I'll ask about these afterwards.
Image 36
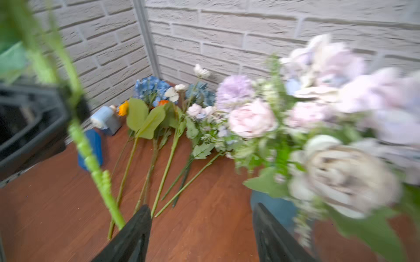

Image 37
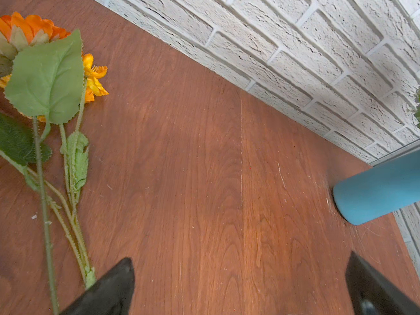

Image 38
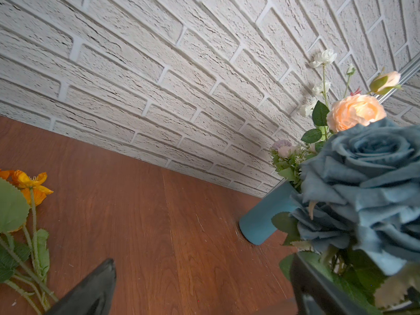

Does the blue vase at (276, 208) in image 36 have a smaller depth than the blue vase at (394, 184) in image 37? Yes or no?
yes
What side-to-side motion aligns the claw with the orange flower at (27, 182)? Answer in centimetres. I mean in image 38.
27.2 left
